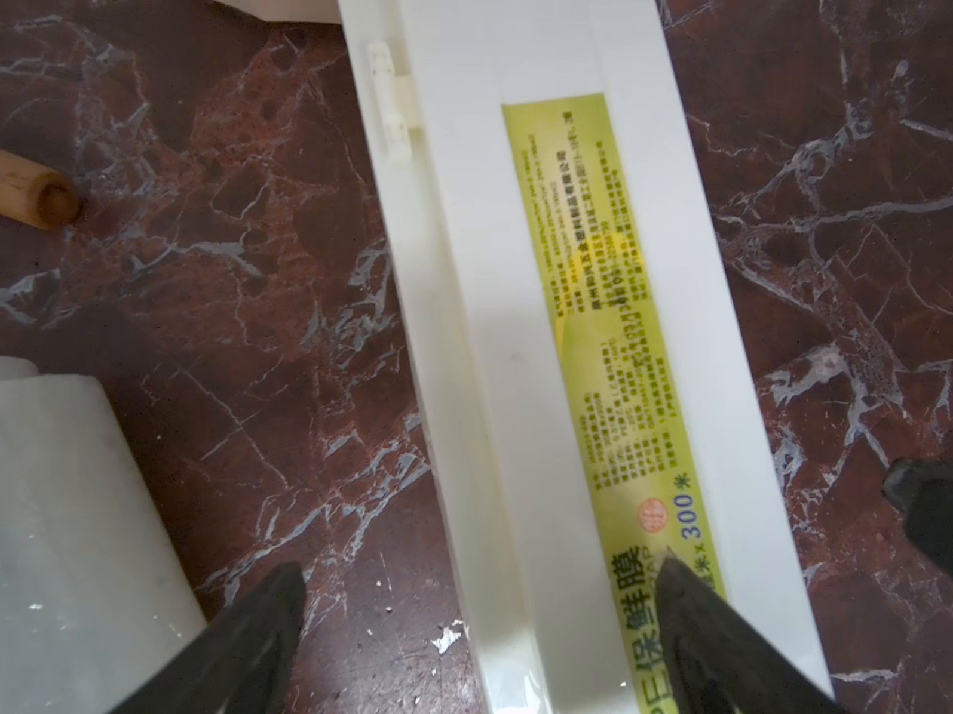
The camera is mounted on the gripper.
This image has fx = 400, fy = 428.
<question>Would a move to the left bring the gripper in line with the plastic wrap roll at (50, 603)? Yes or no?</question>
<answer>yes</answer>
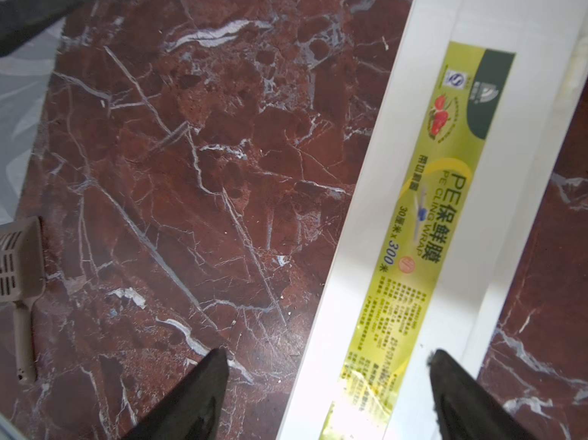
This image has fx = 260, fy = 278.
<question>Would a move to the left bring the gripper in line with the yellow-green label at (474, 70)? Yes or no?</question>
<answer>no</answer>
